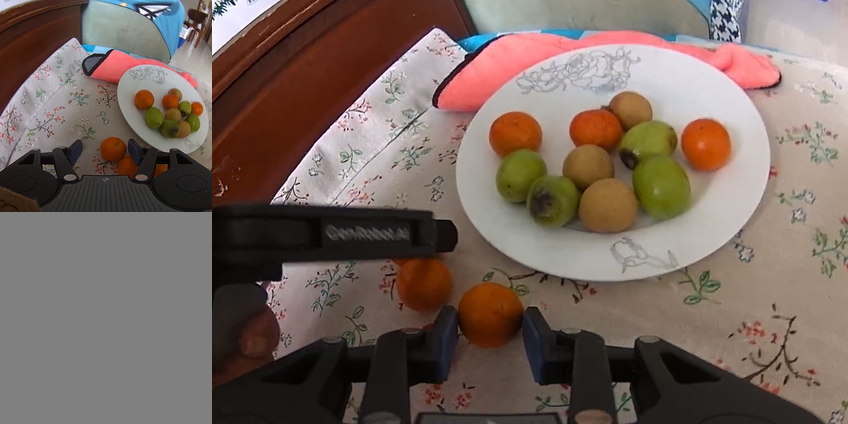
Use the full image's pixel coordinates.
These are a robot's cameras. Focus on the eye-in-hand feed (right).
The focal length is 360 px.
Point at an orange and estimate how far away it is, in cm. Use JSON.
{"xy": [491, 314], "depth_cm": 13.3}
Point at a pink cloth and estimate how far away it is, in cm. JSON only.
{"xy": [540, 46], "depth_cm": 29.1}
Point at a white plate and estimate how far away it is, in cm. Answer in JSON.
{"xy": [492, 225], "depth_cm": 20.3}
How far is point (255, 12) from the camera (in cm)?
26.9
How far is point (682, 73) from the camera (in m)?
0.22
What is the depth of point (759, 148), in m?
0.16
